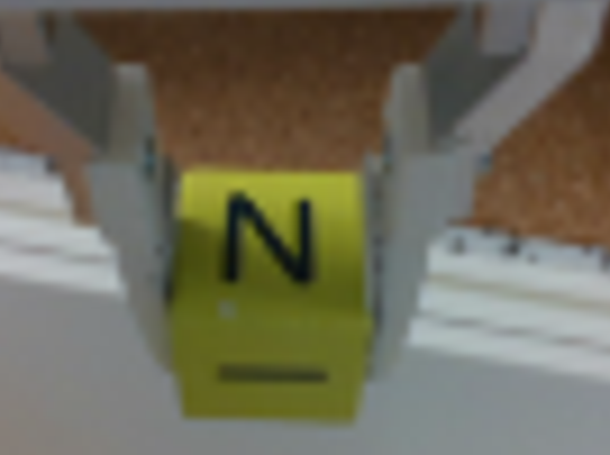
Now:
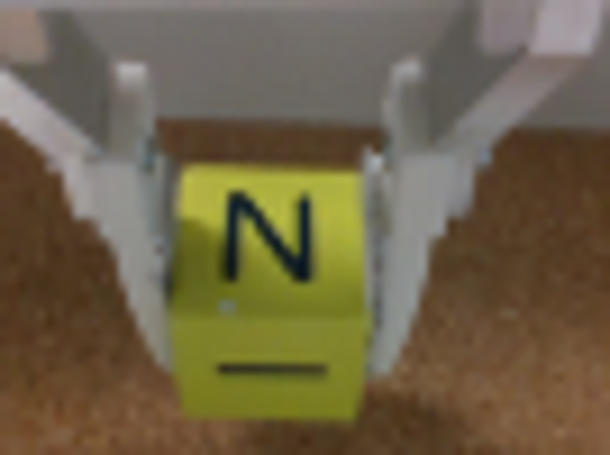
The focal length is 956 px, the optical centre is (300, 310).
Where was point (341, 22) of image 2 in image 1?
out of view
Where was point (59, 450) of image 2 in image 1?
[190, 123]
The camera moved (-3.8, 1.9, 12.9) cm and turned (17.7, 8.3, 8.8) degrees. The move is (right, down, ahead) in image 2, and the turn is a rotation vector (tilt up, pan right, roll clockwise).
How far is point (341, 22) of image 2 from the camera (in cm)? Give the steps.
Same point in image 1: out of view, so can't triangulate
Depth ≈ 43.8 cm
